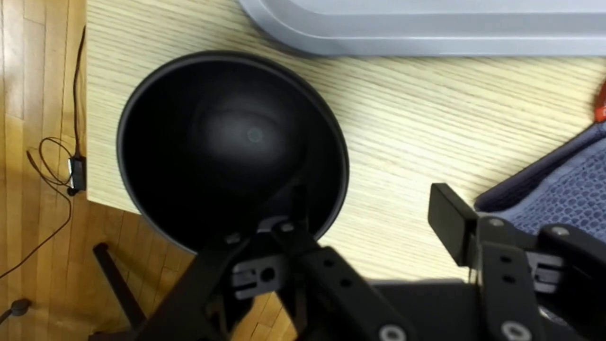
Prompt: How far back from the lens is the point at (249, 147)?
Response: 0.224 m

Prompt: Report the depth value at the black bowl @ (222, 137).
Response: 0.221 m

Prompt: Now find how far the black bowl @ (222, 137) is from the point at (127, 85).
Response: 0.073 m

Prompt: what depth is the point at (14, 263) at
Response: 1.335 m

Prompt: How far from the camera would you say the point at (522, 186) is?
Response: 0.229 m

Prompt: Range to the point at (127, 85)?
Response: 0.228 m

